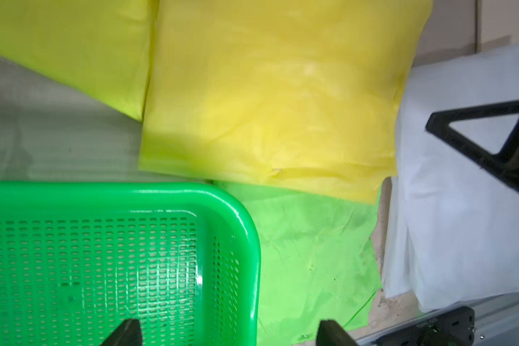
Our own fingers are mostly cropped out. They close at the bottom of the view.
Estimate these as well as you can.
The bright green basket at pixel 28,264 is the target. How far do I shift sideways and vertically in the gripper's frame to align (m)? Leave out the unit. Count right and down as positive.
[-0.219, 0.087]
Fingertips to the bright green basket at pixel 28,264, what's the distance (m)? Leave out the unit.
0.271
